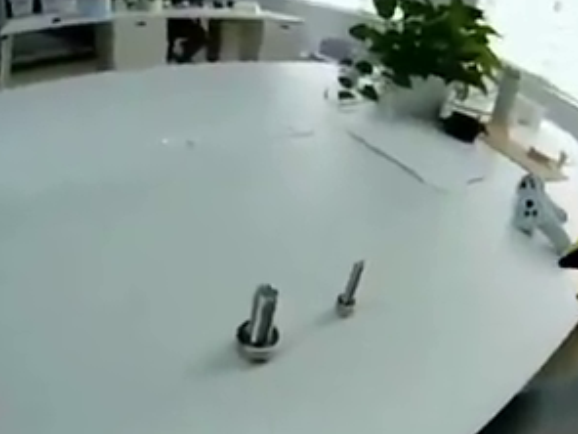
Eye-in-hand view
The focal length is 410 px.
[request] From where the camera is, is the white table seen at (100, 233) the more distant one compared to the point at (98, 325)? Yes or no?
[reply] yes
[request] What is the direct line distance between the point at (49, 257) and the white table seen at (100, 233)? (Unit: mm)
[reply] 67 mm
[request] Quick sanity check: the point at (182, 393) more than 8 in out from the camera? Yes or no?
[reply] yes
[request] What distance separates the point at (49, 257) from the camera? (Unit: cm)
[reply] 39.0 cm
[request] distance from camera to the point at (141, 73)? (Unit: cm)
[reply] 106.8 cm
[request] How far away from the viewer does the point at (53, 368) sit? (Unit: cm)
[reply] 27.9 cm
